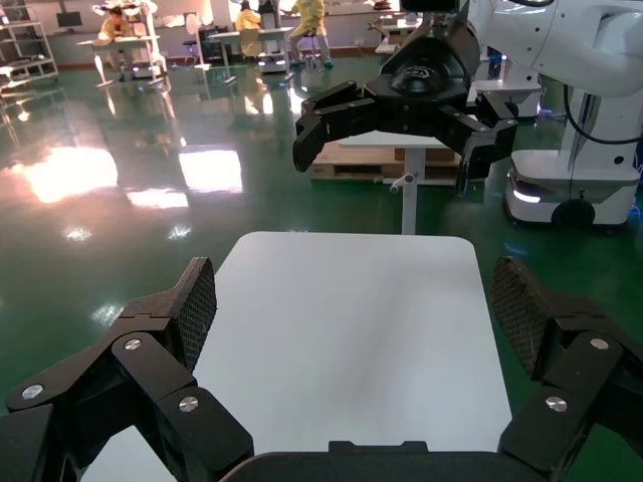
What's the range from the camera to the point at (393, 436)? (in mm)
I'd estimate 615 millimetres.
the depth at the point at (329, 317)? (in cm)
Looks like 82.0 centimetres.
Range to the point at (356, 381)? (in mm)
The camera is 697 millimetres from the point at (356, 381).
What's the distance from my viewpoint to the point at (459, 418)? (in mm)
Roughly 643 millimetres from the viewpoint.
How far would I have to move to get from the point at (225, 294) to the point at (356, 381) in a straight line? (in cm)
33.3 centimetres or so.
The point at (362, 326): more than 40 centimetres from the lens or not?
yes
